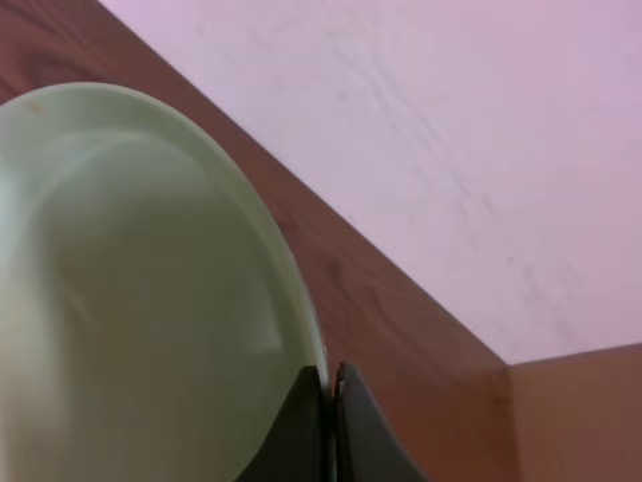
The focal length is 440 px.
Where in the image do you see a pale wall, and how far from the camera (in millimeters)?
(495, 134), 418 millimeters

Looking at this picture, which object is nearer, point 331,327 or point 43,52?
point 43,52

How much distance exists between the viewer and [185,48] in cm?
38.0

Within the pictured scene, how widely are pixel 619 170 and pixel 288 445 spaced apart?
0.492 meters

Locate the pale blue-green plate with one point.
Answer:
(95,295)

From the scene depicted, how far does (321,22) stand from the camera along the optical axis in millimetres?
349

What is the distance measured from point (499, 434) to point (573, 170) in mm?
422

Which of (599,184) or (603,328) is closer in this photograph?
(599,184)

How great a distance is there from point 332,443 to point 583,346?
774 millimetres

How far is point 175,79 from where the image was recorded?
16.09 inches

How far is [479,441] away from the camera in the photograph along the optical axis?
60.2 centimetres

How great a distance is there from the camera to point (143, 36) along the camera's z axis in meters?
0.378

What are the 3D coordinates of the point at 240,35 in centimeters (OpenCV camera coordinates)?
(-6.9, -17.4, 36.5)

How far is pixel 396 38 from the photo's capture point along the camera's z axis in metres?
0.354

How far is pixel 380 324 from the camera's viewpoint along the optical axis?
52.1 centimetres

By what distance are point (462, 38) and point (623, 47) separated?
12.9 cm

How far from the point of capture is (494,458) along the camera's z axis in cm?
61.3

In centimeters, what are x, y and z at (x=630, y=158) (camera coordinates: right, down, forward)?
(30.3, -8.0, 42.3)

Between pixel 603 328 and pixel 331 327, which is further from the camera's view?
pixel 603 328
